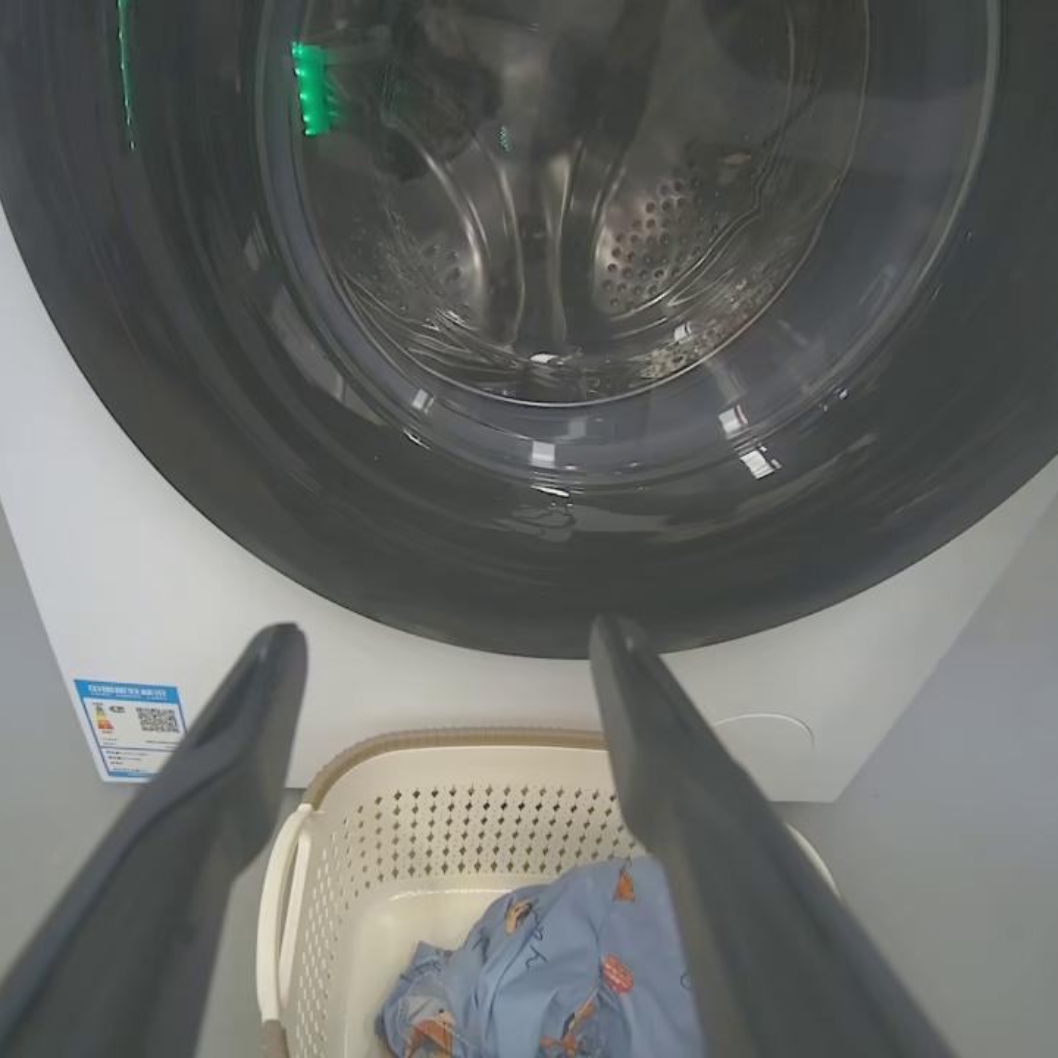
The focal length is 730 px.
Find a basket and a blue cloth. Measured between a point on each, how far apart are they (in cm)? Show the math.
Basket: at (451, 817), depth ≈ 48.8 cm
Blue cloth: at (563, 982), depth ≈ 35.8 cm
Offset across the image ≈ 6.4 cm
Depth offset = 48.8 − 35.8 = 13.0 cm
Straight-line distance = √(offset across the image² + depth offset²) = √(6.4² + 13.0²) = 14.5 cm
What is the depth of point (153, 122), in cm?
26.3
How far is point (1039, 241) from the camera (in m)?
0.286
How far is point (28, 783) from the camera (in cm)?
52.7
